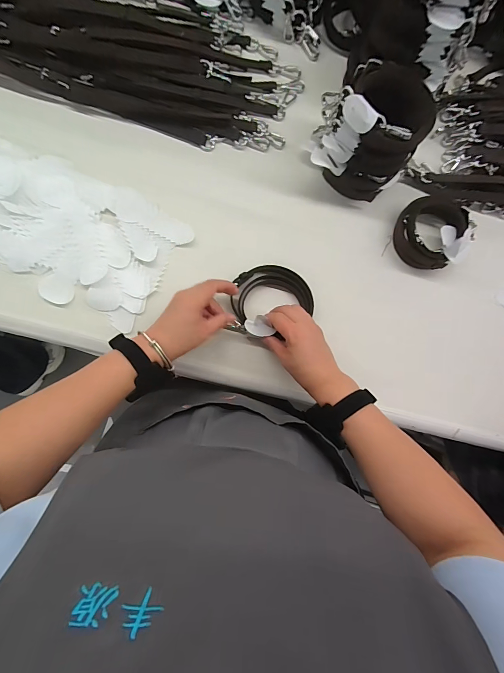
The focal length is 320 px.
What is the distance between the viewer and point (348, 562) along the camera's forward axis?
7.76 inches

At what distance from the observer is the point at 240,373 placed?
1.631 ft

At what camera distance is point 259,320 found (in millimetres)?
457

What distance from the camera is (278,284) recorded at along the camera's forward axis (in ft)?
1.616

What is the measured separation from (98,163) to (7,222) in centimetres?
15.3

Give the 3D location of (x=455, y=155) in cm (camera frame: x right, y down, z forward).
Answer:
(35.0, -31.1, 54.5)

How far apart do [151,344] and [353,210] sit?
1.274 ft

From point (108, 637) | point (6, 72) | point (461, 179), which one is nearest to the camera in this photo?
point (108, 637)

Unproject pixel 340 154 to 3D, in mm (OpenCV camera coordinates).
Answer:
(127, -260, 452)

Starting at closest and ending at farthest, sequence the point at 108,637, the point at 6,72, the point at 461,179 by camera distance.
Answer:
the point at 108,637
the point at 6,72
the point at 461,179

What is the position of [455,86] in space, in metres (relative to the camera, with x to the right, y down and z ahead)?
(0.361, -0.441, 0.560)

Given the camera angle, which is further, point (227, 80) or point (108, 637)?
point (227, 80)

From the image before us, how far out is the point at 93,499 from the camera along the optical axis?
0.192 m

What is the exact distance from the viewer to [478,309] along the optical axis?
0.553 meters

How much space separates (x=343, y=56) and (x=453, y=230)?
1.127 feet

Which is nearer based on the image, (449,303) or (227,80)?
(227,80)

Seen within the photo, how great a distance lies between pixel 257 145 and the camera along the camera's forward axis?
506 mm

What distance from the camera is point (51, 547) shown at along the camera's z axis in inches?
6.46

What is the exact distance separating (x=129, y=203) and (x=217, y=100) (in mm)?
210

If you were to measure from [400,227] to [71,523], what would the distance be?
21.90 inches

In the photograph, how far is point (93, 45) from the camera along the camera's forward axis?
18.17 inches

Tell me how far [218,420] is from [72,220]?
1.176 ft

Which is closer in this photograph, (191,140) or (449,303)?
(191,140)
